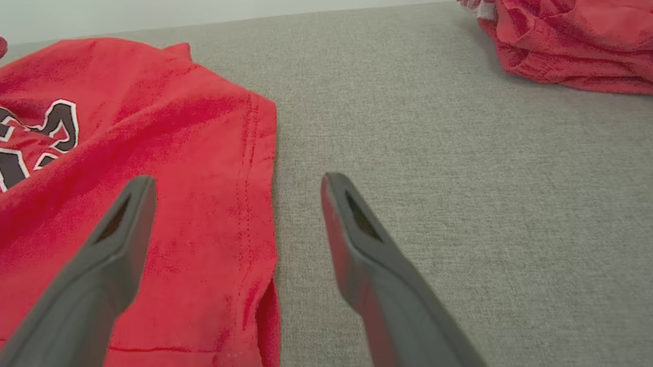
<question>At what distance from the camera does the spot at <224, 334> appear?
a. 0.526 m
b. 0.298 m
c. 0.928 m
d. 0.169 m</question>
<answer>d</answer>
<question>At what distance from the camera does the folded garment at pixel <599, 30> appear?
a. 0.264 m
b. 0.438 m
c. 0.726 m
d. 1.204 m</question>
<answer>a</answer>
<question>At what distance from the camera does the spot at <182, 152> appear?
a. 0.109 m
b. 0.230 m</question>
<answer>b</answer>
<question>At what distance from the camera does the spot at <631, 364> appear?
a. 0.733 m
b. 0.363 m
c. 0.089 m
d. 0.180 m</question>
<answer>d</answer>
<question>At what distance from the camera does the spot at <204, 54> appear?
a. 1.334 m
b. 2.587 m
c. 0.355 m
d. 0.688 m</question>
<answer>c</answer>
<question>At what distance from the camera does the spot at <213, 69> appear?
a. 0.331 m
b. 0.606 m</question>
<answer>a</answer>
